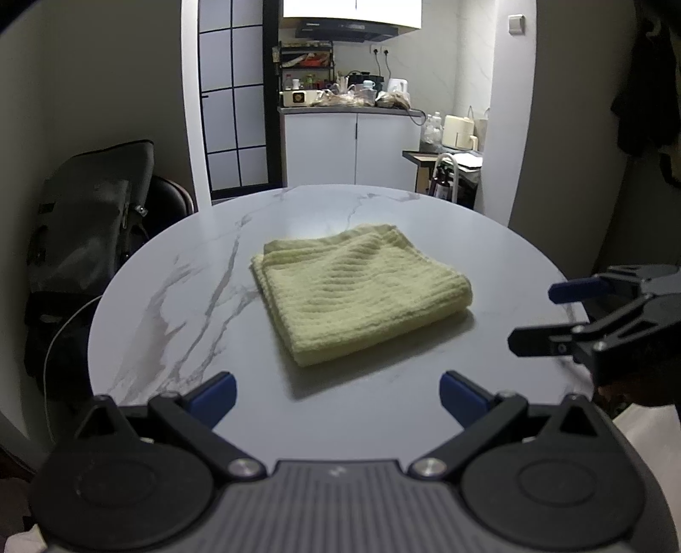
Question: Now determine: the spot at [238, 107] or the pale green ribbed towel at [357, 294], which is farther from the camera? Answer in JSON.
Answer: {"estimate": "spot at [238, 107]"}

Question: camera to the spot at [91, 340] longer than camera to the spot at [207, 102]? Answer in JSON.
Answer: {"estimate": false}

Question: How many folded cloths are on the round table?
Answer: There is one folded cloth on the table.

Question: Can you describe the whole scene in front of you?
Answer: A folded pale yellow-green cloth lies on a round, white, marble-patterned table, with black gripper parts in the foreground and another gripper reaching in from the right. A dark bag sits to the left of the table. Behind it is a kitchen area with white cabinets, a crowded counter and a dark-framed glass door.

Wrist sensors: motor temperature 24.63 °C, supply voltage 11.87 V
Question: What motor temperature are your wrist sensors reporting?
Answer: My motor temperature reads 24.63 °C.

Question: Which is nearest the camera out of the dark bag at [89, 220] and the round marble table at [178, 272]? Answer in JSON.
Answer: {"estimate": "round marble table"}

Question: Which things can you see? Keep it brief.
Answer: Folded cloth, round table, grippers, dark bag, cabinets, counter, glass door

